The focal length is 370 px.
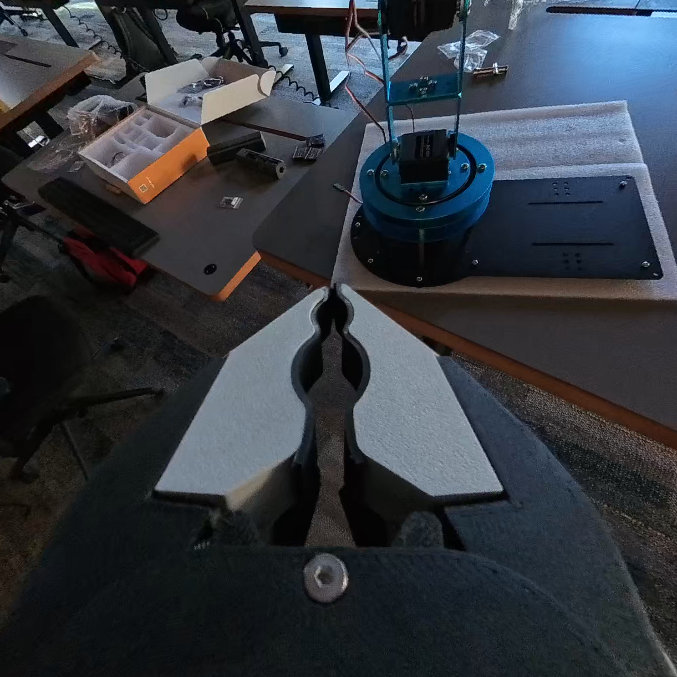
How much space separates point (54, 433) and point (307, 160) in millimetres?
1594

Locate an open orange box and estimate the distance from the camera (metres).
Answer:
(145, 159), 1.115 metres

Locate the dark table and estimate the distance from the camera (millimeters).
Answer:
[609, 358], 303 millimeters

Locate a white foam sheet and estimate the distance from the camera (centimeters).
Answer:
(562, 131), 42.4 centimeters

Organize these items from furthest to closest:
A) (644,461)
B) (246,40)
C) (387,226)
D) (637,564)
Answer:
1. (246,40)
2. (644,461)
3. (637,564)
4. (387,226)

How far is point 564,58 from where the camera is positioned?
1.609 ft

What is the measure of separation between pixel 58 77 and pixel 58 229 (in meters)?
1.02

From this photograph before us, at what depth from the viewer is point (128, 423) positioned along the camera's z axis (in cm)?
158.2

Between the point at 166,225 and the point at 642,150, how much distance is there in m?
1.06

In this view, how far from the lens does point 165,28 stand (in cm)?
356.2

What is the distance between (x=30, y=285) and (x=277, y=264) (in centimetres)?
241.3

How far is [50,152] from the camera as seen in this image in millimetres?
1375

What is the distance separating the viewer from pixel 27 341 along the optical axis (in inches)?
50.47

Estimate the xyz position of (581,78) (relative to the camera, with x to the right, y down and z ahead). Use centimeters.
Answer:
(31.7, -34.4, 46.5)

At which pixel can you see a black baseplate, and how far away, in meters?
[562,230], 0.355 meters

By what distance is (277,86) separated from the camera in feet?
8.62

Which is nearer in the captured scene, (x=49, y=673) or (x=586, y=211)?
(x=49, y=673)

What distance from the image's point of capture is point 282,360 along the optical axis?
0.314 feet

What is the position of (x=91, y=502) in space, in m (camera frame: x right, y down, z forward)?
(-0.043, 0.028, 0.065)

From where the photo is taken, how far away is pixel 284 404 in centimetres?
8.3

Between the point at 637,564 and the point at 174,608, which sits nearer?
the point at 174,608
